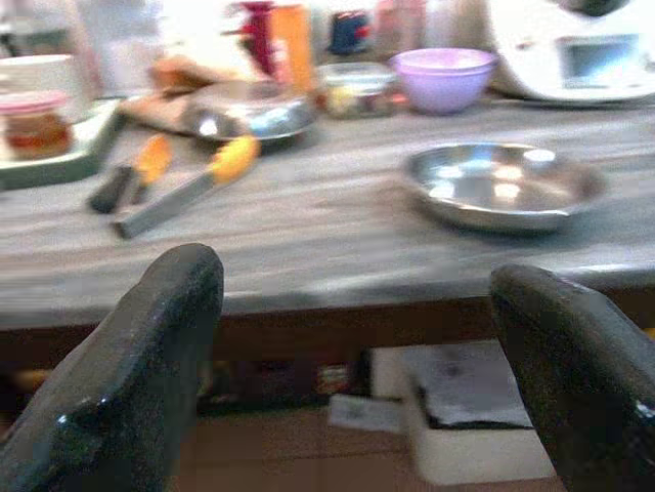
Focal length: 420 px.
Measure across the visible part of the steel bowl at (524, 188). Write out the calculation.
True size ≈ 15.3 cm
Edges: (405, 182), (602, 193)
Apparent size = √((602 - 405)² + (193 - 182)²) = 197 px
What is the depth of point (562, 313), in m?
0.076
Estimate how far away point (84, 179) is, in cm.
45.2
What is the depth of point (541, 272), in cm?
9.1
